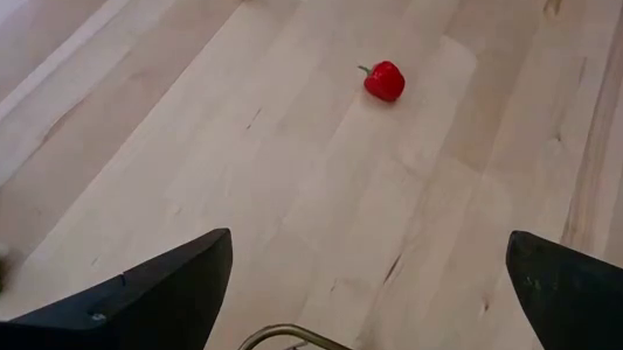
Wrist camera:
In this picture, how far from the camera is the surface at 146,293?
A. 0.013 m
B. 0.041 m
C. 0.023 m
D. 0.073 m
D.
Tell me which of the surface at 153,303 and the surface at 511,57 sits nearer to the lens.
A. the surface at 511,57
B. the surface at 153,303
B.
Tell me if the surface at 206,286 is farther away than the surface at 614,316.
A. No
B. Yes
B.
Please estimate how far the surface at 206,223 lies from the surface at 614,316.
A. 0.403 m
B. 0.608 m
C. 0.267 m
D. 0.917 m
C.
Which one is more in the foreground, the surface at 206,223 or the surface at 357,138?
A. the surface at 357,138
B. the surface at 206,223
B.
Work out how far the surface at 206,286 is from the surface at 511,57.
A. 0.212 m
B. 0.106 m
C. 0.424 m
C.
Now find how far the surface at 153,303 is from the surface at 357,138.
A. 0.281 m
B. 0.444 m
A.
